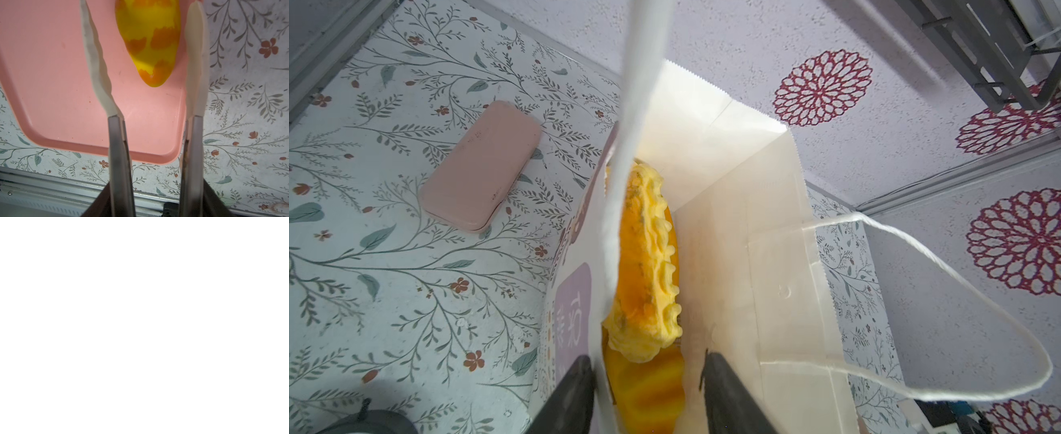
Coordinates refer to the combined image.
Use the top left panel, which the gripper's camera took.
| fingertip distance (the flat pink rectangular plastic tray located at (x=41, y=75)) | 20.4 cm |
